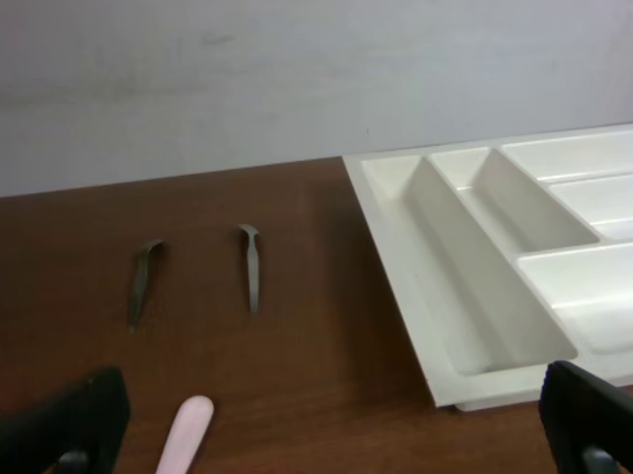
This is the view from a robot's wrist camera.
Which half of the picture would contain the part of the tray at pixel (610, 282), right or left, after a flip that keeps the left and right edges where they are? right
Which half of the frame is the better place to drop a tool that must not touch the pink handle at pixel (196, 408), right or left? right
